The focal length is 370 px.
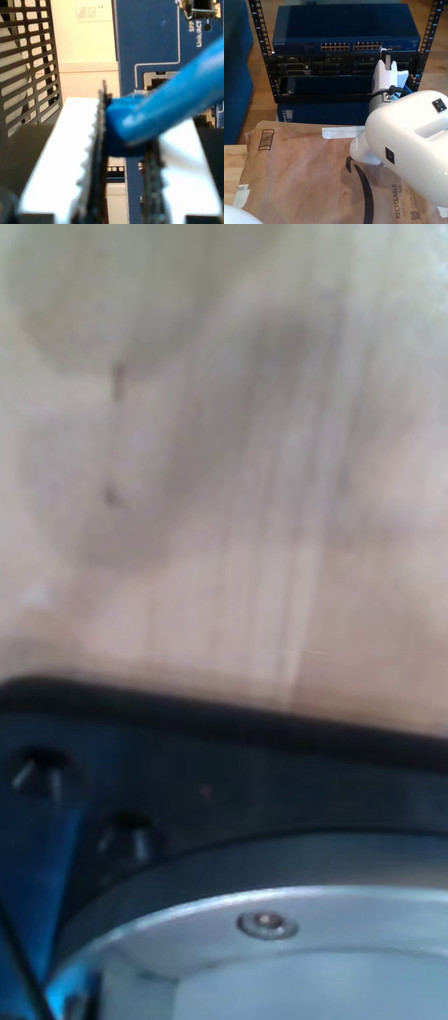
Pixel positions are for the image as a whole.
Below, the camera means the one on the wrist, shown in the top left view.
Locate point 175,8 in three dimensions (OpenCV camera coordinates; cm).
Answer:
(2.3, -3.7, 13.4)

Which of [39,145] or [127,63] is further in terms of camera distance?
[127,63]

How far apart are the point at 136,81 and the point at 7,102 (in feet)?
0.952

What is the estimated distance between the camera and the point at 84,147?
0.086 meters

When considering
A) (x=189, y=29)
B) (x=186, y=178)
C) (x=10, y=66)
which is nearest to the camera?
(x=186, y=178)

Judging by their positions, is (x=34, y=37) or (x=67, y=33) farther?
(x=67, y=33)

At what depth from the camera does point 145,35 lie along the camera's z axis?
13.9 centimetres

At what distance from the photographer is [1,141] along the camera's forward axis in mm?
394

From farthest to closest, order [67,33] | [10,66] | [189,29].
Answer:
[67,33] > [10,66] > [189,29]

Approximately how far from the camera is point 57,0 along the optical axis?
215.7 centimetres

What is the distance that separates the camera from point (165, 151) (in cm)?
8.5

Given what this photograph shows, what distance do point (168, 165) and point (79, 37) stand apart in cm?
216.7

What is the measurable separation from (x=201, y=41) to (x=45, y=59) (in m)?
0.418

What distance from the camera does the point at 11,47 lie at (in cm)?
42.1

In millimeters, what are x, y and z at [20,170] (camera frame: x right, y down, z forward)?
(-19, 12, 78)

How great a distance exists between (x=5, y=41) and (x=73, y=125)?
0.337 meters

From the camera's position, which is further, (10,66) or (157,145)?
(10,66)

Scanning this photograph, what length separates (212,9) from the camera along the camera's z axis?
0.132 meters

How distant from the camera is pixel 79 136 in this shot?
0.090 meters

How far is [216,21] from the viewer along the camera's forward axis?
0.436 feet

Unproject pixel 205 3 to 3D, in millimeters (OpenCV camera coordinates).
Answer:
(33, -39, 132)

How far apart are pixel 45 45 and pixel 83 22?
169.5 centimetres

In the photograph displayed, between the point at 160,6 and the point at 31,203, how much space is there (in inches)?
3.61
